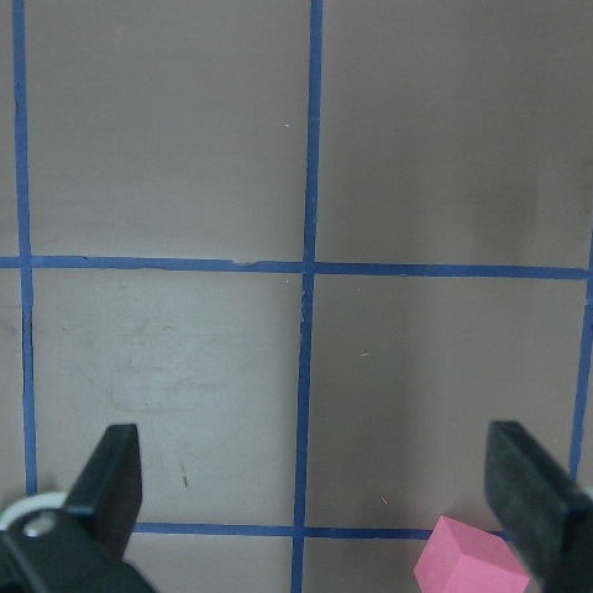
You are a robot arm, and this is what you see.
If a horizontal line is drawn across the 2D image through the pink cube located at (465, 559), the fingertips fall above it.
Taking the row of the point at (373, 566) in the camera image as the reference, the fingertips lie above it.
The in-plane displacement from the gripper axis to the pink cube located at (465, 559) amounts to 5.3 inches right and 8.8 inches down.
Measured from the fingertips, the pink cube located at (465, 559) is 14.3 inches away.
